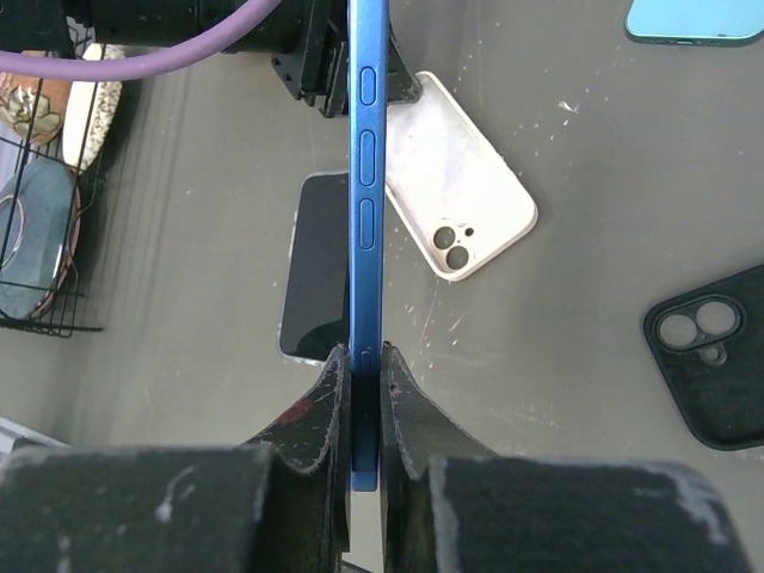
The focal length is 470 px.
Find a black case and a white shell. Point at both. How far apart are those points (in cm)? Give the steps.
Black case: at (720, 396), depth ≈ 22.5 cm
White shell: at (80, 130), depth ≈ 55.3 cm
Difference across the image ≈ 57.8 cm
Depth difference = 55.3 - 22.5 = 32.8 cm
Distance = √(difference across the image² + depth difference²) = √(57.8² + 32.8²) = 66.5 cm
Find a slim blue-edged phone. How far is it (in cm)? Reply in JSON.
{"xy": [367, 130], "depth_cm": 9.6}
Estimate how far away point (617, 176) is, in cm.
26.9
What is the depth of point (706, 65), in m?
0.255
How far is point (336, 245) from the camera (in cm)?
35.6
